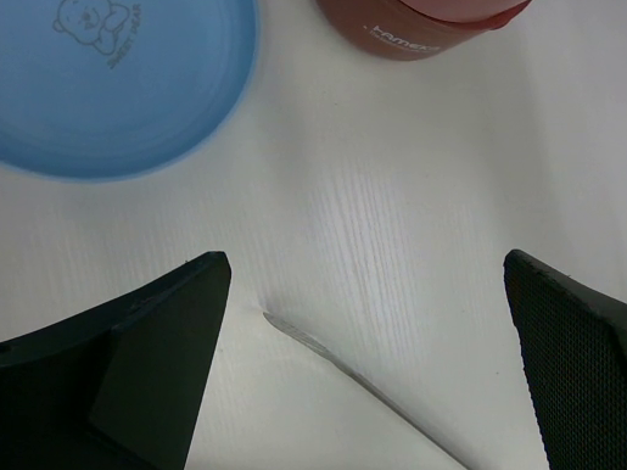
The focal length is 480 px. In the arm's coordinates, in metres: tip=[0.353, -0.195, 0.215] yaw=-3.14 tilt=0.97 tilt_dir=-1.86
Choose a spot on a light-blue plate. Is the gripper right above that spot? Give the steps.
Light-blue plate: pixel (111, 18)
Going straight down, the gripper lands at: (257, 239)
Error right in the image ~ -0.094 m
Error up in the image ~ 0.138 m
Image right, in the arm's axes = (cos(yaw), sin(yaw)) = (cos(-3.14), sin(-3.14)) = (-1.000, -0.002)
Image up, in the arm's axes = (-sin(yaw), cos(yaw)) = (0.002, -1.000)
Move = error right * image right + error up * image up = -0.094 * (-1.000, -0.002) + 0.138 * (0.002, -1.000) = (0.094, -0.138) m
New position = tip + move = (0.353, -0.195) + (0.094, -0.138) = (0.447, -0.333) m
Length of the move = sqrt(0.094**2 + (-0.138)**2) = 0.167 m
Lined up (within 0.02 m)? 0.167 >= 0.02, so no
